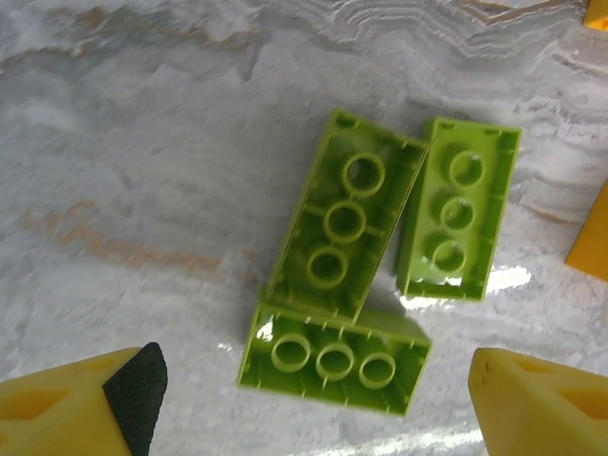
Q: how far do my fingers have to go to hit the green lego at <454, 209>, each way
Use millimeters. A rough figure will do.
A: 51 millimetres to the right, then 20 millimetres up, then 56 millimetres forward
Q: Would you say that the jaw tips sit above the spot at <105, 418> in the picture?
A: yes
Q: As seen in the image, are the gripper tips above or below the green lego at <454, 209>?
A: below
